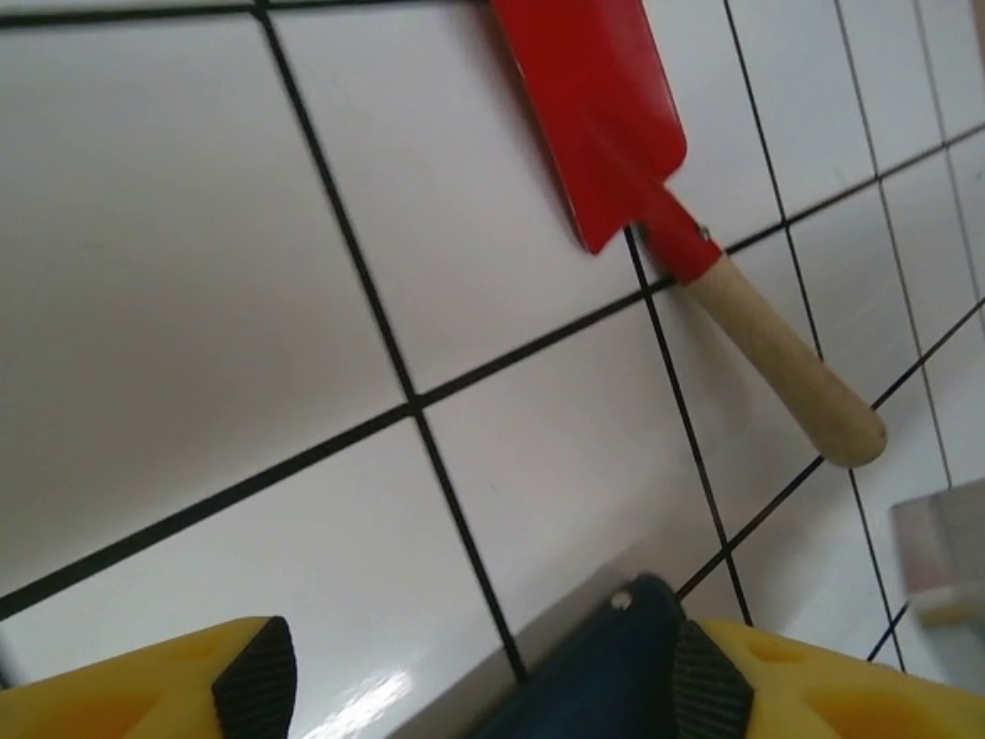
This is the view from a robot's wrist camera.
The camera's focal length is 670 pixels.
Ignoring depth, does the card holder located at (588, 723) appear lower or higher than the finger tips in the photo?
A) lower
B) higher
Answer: A
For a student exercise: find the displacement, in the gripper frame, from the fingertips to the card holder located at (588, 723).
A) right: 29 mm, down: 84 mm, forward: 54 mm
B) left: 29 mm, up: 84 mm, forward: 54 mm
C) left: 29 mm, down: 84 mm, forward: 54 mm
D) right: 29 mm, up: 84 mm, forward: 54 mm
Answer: A
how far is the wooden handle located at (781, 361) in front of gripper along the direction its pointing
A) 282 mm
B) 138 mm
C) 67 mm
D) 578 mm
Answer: B
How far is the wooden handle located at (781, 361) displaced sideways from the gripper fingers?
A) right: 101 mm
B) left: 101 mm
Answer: A
